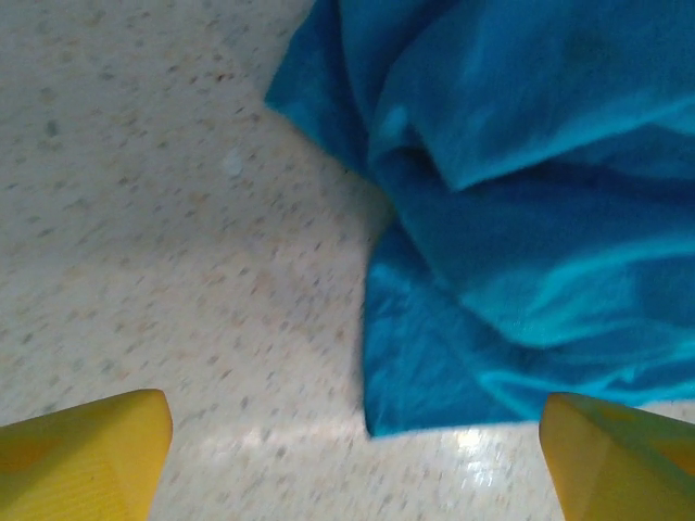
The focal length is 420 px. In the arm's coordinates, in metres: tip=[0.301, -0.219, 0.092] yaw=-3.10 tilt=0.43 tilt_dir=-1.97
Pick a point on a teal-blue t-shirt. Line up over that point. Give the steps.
Teal-blue t-shirt: pixel (521, 217)
Going straight down, the gripper lands at: (316, 328)
Gap right in the image ≈ 0.054 m
Gap up in the image ≈ 0.044 m
Image right, in the arm's axes = (cos(yaw), sin(yaw)) = (cos(-3.10), sin(-3.10)) = (-0.999, -0.042)
Image up, in the arm's axes = (-sin(yaw), cos(yaw)) = (0.042, -0.999)
Move = gap right × image right + gap up × image up = 0.054 × (-0.999, -0.042) + 0.044 × (0.042, -0.999) = (-0.052, -0.046) m
New position = tip + move = (0.301, -0.219) + (-0.052, -0.046) = (0.249, -0.265) m
Distance to move = √((-0.052)² + (-0.046)²) = 0.069 m
Lined up to begin with (within 0.02 m)? 0.069 ≥ 0.02, so no
